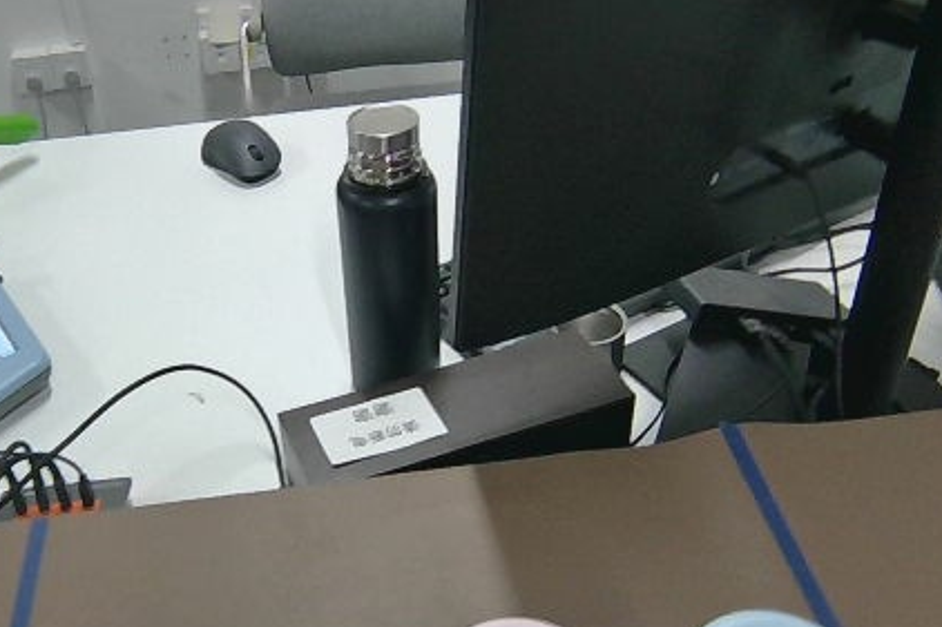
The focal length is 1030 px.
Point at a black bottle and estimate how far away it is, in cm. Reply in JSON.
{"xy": [387, 184], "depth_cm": 68.2}
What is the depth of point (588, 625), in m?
0.502
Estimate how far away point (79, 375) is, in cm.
84.7
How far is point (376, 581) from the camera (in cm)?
53.4
